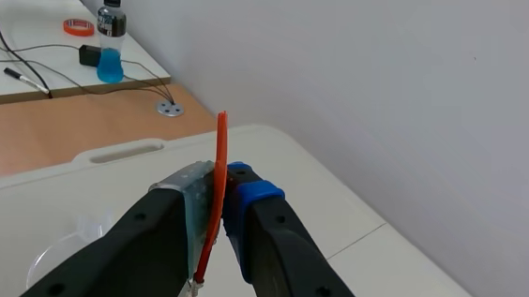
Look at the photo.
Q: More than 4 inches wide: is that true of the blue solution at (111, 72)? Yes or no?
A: no
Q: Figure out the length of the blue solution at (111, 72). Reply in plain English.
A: 3.5 inches, roughly.
